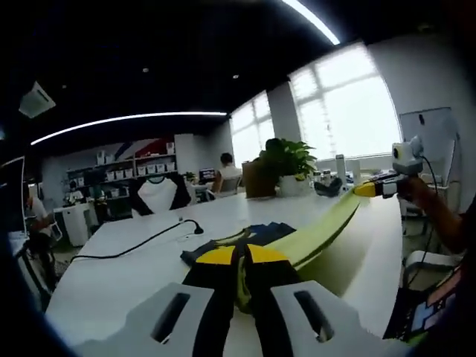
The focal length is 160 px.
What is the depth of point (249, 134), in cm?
394.2
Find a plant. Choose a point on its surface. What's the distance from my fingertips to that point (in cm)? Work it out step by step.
Where the fingertips would meet: at (240, 236), depth ≈ 12.4 cm
Plant: at (285, 158), depth ≈ 93.8 cm
Ahead = object depth − fingertip depth = 93.8 − 12.4 = 81.4 cm
Right of the fingertips ≈ 26.2 cm
Down from the fingertips ≈ -16.3 cm
Distance = √(ahead² + right² + down²) = √(81.4² + 26.2² + (-16.3)²) = 87.1 cm
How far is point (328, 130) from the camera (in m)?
2.217
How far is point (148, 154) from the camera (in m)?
4.519
